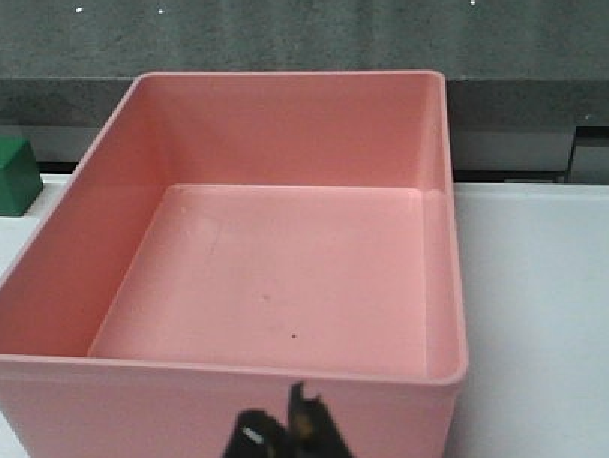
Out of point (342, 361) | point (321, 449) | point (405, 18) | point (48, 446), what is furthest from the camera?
point (405, 18)

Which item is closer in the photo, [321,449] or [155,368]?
[321,449]

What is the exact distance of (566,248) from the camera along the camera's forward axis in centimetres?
54.8

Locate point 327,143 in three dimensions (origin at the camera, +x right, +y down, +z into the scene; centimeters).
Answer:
(1.9, -6.9, 60.1)

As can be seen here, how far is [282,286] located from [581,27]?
1.105 feet

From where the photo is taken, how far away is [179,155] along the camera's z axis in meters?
0.621

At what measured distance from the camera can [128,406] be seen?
0.350 metres

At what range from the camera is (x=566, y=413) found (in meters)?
0.427

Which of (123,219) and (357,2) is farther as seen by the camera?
(357,2)

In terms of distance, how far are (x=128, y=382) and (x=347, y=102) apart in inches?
12.41

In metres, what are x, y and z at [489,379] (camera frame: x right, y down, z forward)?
(0.112, 0.091, 0.450)

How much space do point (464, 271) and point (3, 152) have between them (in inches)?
14.96

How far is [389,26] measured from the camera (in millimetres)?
659

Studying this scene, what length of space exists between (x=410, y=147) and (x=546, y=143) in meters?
0.110

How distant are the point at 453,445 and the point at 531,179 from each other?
0.964 ft

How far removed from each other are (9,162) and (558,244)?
43.3cm

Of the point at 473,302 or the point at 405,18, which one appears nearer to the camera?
the point at 473,302

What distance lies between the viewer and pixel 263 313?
50.2 cm

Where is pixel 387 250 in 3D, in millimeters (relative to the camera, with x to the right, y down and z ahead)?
(62, 16, 552)

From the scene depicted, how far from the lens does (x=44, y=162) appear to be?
0.665 meters

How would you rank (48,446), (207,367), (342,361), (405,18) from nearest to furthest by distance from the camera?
(207,367) < (48,446) < (342,361) < (405,18)

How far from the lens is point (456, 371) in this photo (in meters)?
0.321

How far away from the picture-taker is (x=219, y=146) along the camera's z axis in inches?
24.13
